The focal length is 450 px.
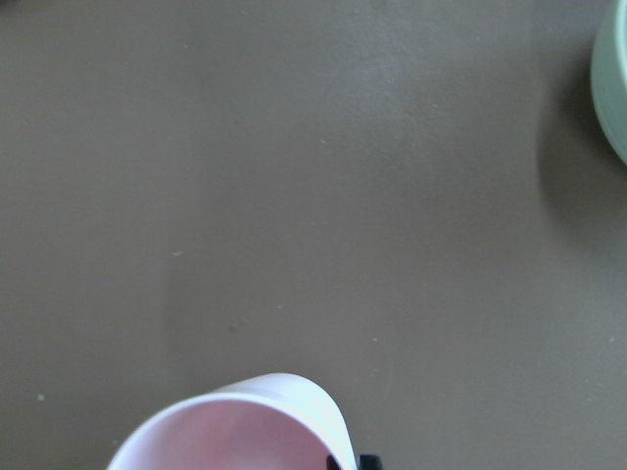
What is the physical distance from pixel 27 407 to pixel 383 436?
0.168 meters

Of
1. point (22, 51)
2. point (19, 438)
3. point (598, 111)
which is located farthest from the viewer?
point (22, 51)

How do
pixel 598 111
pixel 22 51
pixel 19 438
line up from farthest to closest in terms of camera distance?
pixel 22 51, pixel 19 438, pixel 598 111

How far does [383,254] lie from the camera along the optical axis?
0.219m

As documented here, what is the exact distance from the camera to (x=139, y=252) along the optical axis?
0.728 feet

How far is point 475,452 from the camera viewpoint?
207 mm

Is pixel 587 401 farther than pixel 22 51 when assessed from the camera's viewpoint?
No

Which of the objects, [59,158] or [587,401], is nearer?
[587,401]

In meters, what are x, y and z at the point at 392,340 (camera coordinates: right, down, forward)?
(0.037, 0.050, 0.214)

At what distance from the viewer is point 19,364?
21.7 centimetres

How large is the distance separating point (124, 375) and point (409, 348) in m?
0.136

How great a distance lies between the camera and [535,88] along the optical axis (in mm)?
226

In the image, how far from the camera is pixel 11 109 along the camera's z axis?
0.762ft

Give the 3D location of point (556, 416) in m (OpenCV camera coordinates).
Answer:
(0.111, 0.084, 0.207)

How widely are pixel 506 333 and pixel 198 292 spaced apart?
148 millimetres

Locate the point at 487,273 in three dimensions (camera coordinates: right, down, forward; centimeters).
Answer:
(8.2, 1.9, 21.6)

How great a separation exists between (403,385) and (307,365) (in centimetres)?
4.6

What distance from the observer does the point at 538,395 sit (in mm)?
209

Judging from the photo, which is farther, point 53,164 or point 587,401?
point 53,164

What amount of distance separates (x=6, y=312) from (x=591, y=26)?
324mm

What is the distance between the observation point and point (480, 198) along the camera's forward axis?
22.1cm

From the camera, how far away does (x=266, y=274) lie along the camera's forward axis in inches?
8.62

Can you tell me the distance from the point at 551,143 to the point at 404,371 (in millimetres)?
132
